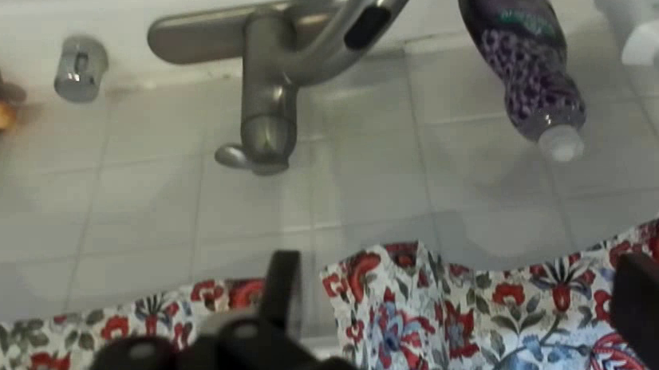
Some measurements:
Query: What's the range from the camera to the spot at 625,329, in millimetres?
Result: 151 millimetres
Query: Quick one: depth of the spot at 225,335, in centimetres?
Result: 11.3 centimetres
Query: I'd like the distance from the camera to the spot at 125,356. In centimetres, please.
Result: 10.5 centimetres
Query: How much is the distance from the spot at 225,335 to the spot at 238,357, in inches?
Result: 0.3 inches
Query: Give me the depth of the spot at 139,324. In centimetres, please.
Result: 44.3 centimetres
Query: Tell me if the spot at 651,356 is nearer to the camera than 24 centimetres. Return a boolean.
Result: True
